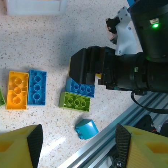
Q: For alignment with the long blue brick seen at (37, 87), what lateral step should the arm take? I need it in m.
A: Around 0.078 meters left.
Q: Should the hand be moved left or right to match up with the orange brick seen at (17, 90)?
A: Left.
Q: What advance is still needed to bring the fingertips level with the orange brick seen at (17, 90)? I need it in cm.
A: 13.4 centimeters.
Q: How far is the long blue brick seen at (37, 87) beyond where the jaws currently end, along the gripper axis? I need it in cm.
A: Around 15.5 centimeters forward.
